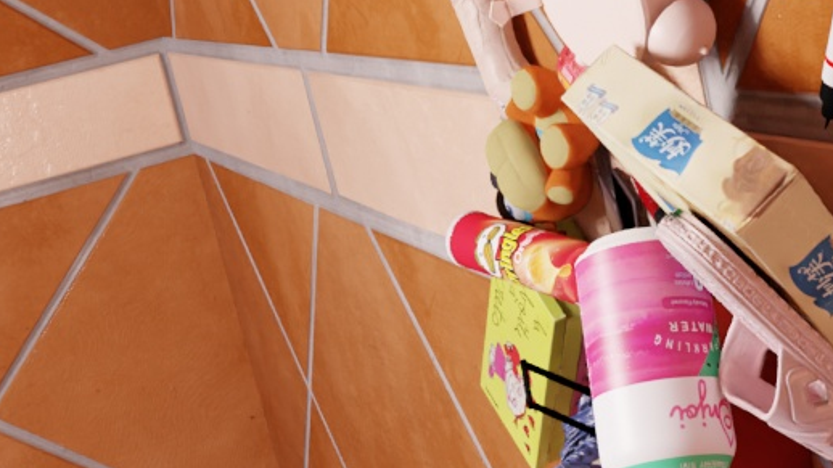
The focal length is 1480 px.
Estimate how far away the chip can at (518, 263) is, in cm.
121.0
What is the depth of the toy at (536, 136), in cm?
125.4
